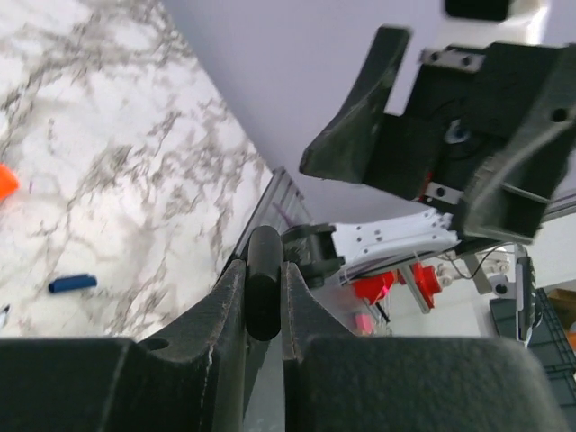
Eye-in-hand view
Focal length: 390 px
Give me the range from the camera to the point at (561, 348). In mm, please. 2231 millimeters.
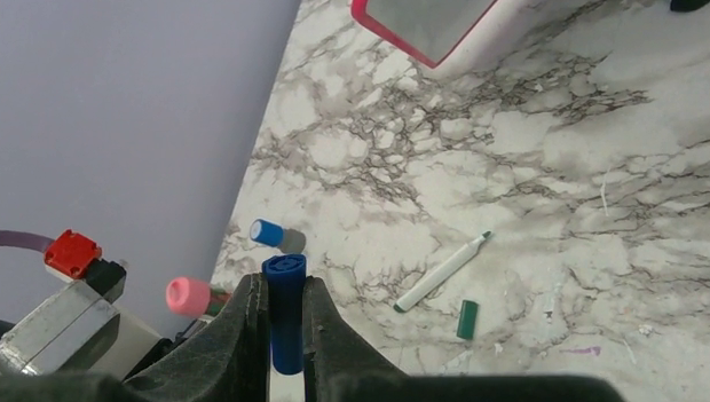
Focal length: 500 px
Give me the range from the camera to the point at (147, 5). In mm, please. 721 millimeters.
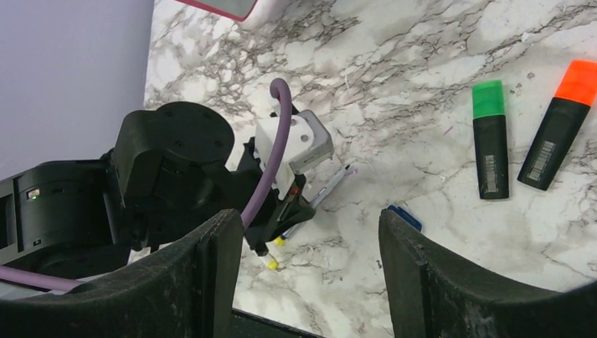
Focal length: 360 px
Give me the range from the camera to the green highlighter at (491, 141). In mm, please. 307 millimeters.
